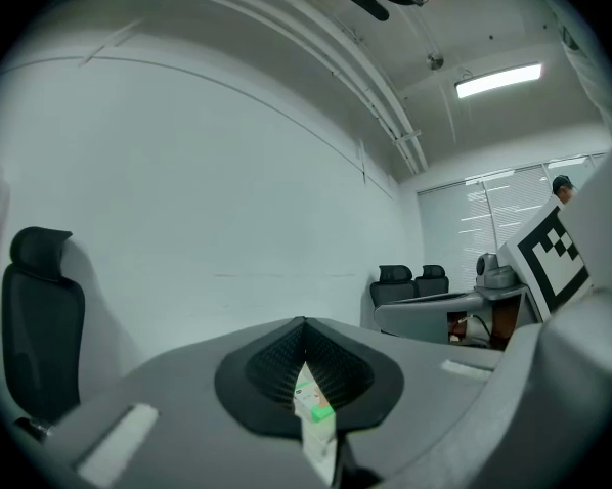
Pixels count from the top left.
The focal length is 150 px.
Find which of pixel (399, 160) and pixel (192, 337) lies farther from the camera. Pixel (399, 160).
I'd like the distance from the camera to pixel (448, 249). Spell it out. One hundred eighty-eight centimetres.
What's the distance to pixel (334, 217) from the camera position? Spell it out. One hundred thirteen centimetres.
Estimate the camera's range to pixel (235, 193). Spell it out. Sixty-seven centimetres.
